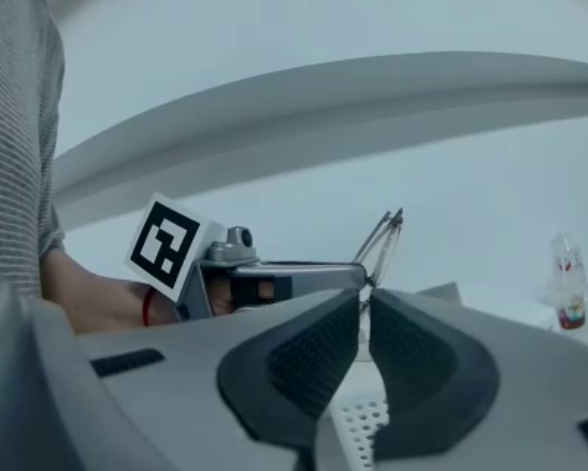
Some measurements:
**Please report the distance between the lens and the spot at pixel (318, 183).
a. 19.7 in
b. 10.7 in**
a

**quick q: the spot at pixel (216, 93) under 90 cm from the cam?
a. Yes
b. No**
a

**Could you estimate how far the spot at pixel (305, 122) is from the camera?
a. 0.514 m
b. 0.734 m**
a

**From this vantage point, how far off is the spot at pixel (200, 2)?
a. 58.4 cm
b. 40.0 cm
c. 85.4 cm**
b

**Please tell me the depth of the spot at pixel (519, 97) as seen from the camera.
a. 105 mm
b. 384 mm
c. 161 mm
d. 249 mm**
b

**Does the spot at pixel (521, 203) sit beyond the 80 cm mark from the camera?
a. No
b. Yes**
a

